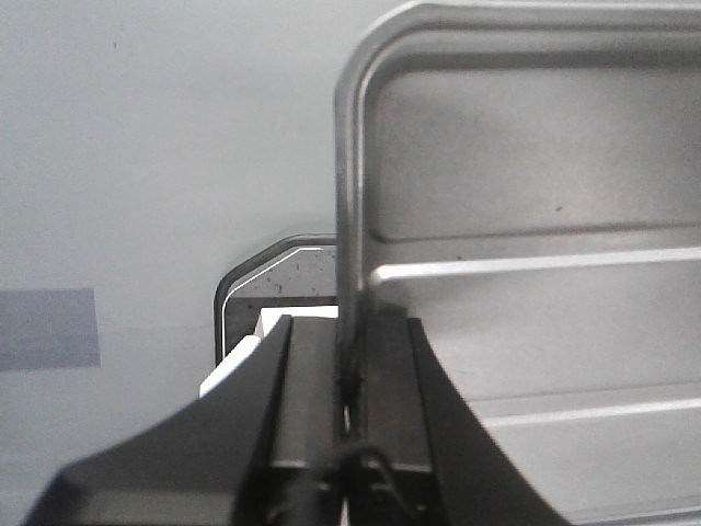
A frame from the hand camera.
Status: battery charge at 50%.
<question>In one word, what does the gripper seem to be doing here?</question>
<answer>Grasping</answer>
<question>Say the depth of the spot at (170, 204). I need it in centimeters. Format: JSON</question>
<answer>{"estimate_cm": 90.4}</answer>
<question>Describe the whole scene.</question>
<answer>A shiny grey metal object with raised rims and a rounded corner fills the right side of the view, over a plain pale grey surface. Dark gripper fingers reach up from the bottom edge, next to some white pieces and a dark-rimmed shape. A flat bluish-grey rectangle lies at the left edge.</answer>
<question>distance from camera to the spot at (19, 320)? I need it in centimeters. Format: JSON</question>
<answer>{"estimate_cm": 109.9}</answer>
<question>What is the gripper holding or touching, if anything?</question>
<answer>It seems to be at the rim of a metal tray.</answer>
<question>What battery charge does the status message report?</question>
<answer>The battery charge is 50%.</answer>
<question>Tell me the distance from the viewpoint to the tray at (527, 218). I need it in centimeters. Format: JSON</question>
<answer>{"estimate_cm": 14.5}</answer>
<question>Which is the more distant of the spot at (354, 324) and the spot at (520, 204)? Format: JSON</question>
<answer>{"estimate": "spot at (520, 204)"}</answer>
